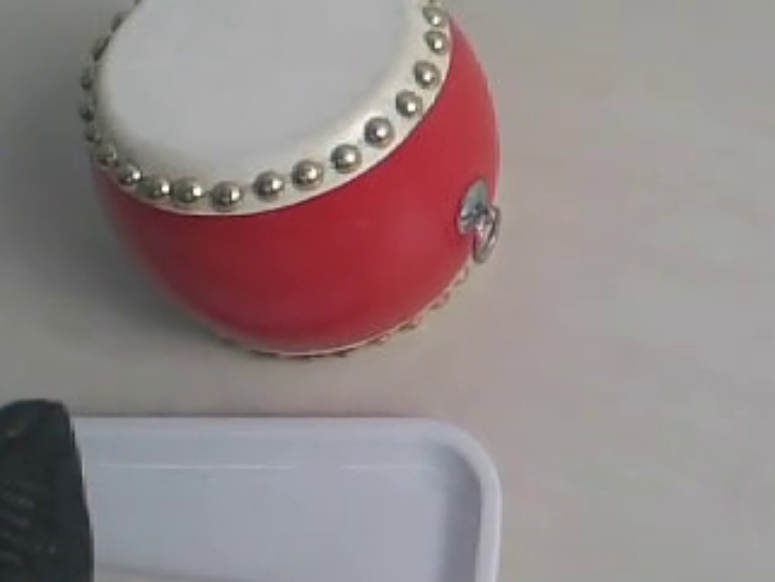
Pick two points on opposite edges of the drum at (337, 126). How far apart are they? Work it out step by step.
Physical span ~ 13.2 cm
Endpoints: (115, 227), (477, 63)
Span in the image = sqrt((477 - 115)**2 + (227 - 63)**2) = 397 px
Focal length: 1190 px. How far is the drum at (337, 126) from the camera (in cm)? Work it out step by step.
Distance from the camera = focal length * physical span / span in the image = 1190 * 13.2 / 397 = 39.6 cm
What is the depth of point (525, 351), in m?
0.43
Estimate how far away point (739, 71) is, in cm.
50.6
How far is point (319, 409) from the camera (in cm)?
42.1
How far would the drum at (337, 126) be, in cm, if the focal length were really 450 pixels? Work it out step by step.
Distance from the camera = focal length * physical span / span in the image = 450 * 13.2 / 397 = 15.0 cm
